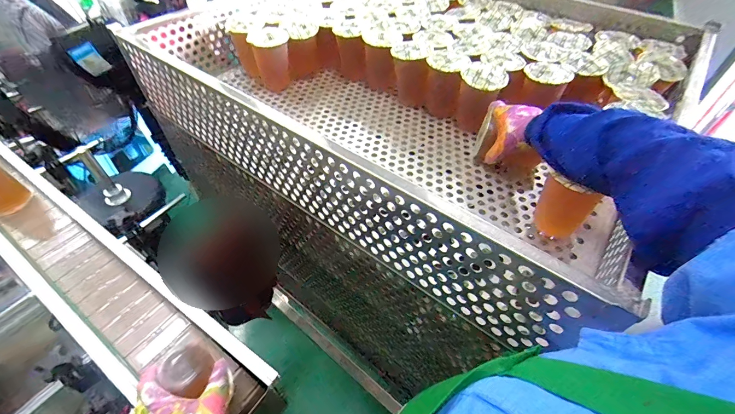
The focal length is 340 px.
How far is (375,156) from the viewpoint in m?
0.678

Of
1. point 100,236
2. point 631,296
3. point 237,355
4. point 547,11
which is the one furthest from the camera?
point 547,11

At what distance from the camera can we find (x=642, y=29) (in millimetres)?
781

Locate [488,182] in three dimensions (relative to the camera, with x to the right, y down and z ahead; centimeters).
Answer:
(22.5, -4.5, 63.7)

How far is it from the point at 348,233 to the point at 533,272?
26.5 cm

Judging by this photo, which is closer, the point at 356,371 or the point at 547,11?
the point at 547,11

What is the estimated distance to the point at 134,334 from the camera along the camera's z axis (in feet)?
1.875

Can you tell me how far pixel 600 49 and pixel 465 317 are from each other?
0.672 metres

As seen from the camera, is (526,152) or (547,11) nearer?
(526,152)

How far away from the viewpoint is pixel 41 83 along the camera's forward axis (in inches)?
32.74

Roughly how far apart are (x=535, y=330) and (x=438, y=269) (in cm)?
12.1

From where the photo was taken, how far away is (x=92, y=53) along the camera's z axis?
79.9 cm

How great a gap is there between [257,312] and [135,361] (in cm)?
27.0

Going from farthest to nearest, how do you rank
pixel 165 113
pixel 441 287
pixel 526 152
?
pixel 165 113 → pixel 526 152 → pixel 441 287

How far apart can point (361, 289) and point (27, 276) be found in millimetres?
559

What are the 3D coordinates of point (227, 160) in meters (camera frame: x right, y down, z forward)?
(-0.266, -0.089, 0.652)

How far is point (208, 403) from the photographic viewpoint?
1.331 ft

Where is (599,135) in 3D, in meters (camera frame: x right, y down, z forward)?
(0.264, -0.081, 0.391)

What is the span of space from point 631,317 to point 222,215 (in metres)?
0.734

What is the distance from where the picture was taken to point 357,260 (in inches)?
21.98

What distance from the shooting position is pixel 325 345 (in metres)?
1.274

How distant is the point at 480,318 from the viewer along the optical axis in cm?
42.5

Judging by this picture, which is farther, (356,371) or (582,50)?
(356,371)
